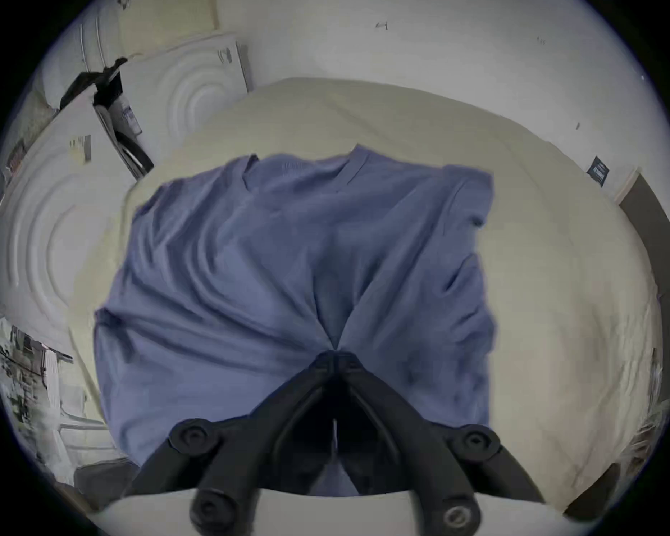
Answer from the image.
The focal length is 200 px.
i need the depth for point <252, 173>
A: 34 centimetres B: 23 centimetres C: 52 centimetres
B
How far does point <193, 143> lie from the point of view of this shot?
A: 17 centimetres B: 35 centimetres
B
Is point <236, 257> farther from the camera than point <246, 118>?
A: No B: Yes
A
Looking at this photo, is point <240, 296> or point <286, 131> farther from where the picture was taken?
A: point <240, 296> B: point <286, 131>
B
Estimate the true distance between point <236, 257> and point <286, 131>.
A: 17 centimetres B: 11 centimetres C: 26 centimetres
C
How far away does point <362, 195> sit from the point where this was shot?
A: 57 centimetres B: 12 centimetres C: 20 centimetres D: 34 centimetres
C
